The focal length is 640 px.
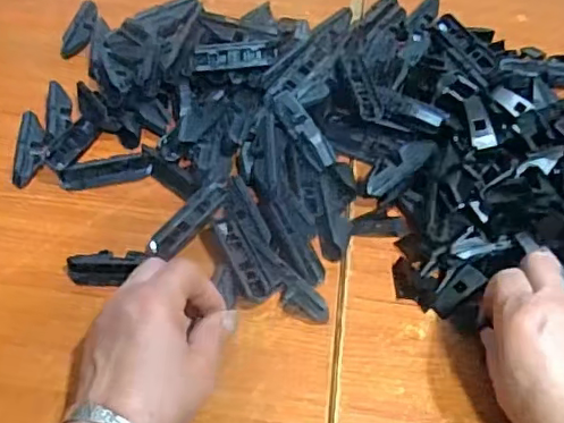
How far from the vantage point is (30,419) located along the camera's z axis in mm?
398

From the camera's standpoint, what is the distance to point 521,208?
1.458 feet

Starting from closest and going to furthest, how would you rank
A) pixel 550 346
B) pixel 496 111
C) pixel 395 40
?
pixel 550 346 < pixel 496 111 < pixel 395 40

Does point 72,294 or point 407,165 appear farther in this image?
point 407,165

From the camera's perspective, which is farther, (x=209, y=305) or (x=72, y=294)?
(x=72, y=294)

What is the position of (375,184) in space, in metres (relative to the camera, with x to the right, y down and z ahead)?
(0.072, -0.021, 0.502)

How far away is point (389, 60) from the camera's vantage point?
572 mm

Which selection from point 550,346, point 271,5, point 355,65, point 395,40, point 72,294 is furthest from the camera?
point 271,5

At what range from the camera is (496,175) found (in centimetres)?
47.2

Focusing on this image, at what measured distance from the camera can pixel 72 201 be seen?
50.9 cm

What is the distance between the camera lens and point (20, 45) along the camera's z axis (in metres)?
0.637

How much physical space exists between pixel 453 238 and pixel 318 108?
17.0cm

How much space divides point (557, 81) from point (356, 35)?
19.1 cm

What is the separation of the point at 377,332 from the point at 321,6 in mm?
394

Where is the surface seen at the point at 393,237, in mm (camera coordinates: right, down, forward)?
(85, 20, 497)

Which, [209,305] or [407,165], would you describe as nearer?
[209,305]

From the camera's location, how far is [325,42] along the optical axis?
587mm

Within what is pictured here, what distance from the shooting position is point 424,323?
45.5 cm

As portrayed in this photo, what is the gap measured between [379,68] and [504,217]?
182 mm

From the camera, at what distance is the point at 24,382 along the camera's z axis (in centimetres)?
41.2

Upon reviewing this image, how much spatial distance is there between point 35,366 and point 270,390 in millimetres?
157

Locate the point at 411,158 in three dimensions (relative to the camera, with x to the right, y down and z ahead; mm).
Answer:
(103, -43, 514)

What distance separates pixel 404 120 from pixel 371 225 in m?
0.096
